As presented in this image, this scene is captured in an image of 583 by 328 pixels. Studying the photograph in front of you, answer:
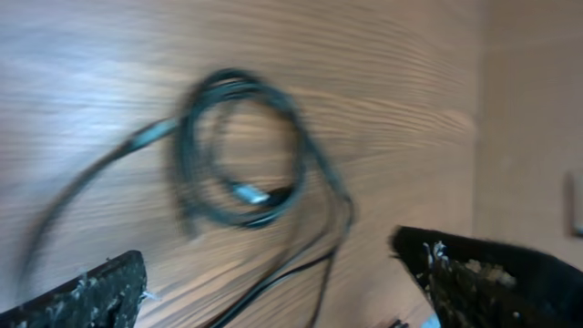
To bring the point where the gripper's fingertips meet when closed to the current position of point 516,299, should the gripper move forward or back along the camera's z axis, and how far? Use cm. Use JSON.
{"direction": "back", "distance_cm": 2.9}

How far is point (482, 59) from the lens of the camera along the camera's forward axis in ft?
2.403

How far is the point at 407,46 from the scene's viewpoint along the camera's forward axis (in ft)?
1.527

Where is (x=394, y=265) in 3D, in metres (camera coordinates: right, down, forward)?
(0.168, 0.166, 0.485)

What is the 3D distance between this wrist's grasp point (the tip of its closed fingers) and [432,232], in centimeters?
12.6

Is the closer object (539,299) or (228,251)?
(539,299)

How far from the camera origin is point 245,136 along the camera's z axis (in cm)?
26.8

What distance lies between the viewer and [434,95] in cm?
54.8

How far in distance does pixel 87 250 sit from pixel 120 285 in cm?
13.9

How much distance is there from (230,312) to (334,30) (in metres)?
0.318

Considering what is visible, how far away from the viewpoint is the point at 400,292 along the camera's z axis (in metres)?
0.504

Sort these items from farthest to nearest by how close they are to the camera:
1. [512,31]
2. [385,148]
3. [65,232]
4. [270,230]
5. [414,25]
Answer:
[512,31]
[414,25]
[385,148]
[270,230]
[65,232]

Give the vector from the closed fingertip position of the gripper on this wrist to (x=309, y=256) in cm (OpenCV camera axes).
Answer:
(2.0, 7.1, 24.3)

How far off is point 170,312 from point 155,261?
0.046 metres

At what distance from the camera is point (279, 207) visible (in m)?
0.293

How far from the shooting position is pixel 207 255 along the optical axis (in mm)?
250

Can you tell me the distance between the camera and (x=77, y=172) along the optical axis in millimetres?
184

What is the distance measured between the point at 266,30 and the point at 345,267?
0.983 feet

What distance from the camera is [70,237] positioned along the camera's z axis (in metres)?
0.183

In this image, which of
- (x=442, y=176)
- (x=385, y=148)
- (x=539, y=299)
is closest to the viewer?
(x=539, y=299)

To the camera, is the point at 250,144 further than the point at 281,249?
No

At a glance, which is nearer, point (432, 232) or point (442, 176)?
point (432, 232)

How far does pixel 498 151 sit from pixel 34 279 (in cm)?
86.5

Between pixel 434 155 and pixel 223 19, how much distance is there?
47.6 cm

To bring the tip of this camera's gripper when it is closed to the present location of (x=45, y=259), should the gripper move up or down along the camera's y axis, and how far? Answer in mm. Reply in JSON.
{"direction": "down", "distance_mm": 23}

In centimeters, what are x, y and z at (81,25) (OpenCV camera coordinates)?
(-12.9, -8.6, 18.0)

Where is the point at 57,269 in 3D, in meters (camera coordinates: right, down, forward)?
(-0.144, 0.064, 0.180)
